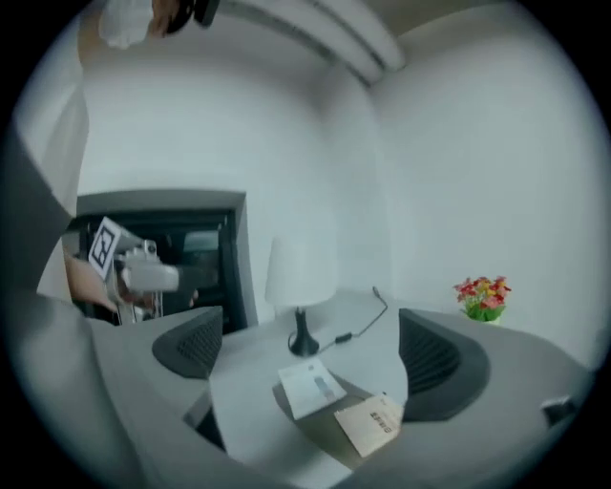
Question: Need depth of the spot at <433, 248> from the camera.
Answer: Roughly 64.1 cm from the viewpoint.

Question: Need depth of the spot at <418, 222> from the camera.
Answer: Roughly 70.2 cm from the viewpoint.

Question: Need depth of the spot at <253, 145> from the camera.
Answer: Roughly 66.3 cm from the viewpoint.

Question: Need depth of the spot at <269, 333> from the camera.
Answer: Roughly 52.1 cm from the viewpoint.

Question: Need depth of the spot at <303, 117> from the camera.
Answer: Roughly 87.5 cm from the viewpoint.

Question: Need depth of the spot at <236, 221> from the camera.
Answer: Roughly 79.8 cm from the viewpoint.

